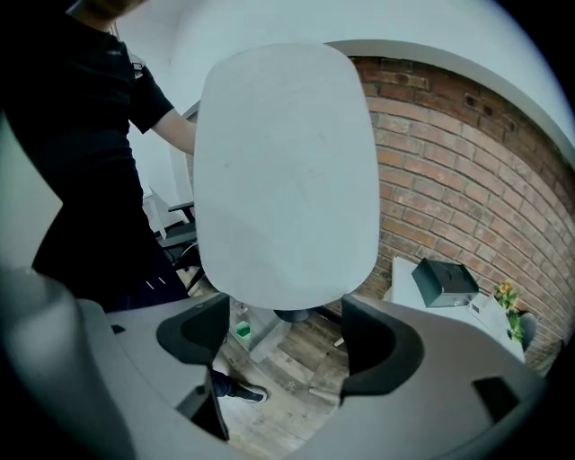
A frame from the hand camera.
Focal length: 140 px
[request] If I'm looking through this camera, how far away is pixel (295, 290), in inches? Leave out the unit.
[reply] 2.5
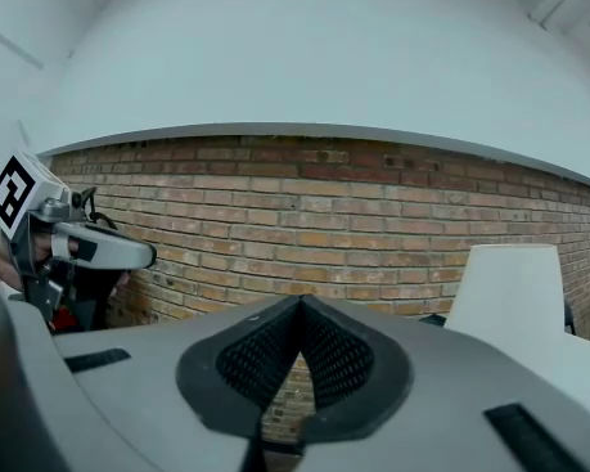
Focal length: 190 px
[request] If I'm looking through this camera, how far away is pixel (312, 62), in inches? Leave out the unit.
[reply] 19.5
